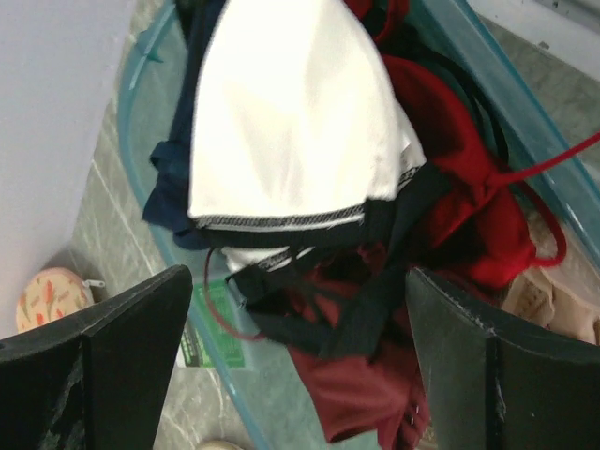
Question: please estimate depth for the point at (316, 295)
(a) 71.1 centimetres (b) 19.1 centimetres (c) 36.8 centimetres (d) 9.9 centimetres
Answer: (b) 19.1 centimetres

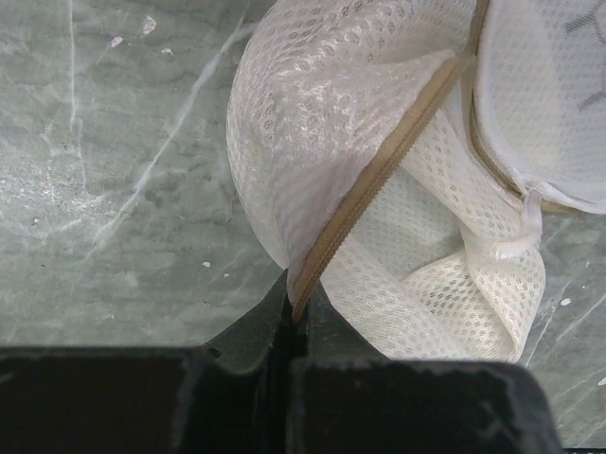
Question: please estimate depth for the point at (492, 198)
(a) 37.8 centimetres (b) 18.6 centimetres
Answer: (b) 18.6 centimetres

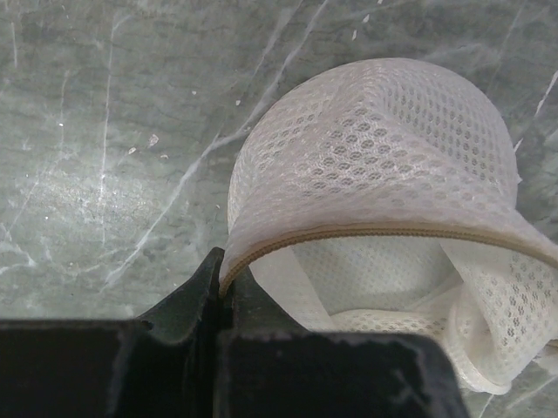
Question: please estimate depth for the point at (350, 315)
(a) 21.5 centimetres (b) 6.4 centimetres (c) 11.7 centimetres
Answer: (a) 21.5 centimetres

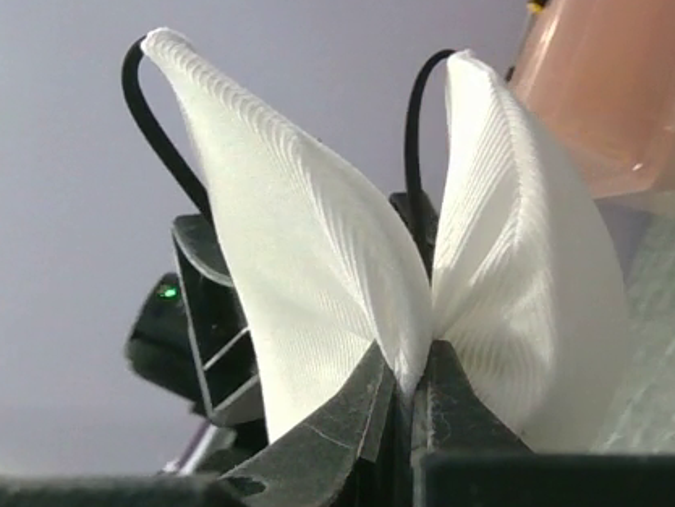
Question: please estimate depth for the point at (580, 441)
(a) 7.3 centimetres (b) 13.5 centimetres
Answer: (b) 13.5 centimetres

